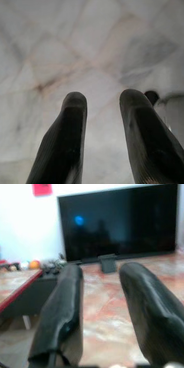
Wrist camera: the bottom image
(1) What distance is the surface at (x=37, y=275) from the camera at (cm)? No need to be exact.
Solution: 89
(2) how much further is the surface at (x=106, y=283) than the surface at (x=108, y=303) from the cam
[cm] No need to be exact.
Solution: 17
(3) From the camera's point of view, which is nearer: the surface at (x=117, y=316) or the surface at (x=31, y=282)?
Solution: surface at (x=117, y=316)
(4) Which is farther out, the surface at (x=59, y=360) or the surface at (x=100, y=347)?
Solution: surface at (x=100, y=347)
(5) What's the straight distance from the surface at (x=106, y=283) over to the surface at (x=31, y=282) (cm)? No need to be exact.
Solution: 42
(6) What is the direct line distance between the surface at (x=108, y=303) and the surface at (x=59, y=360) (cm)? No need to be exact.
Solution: 39
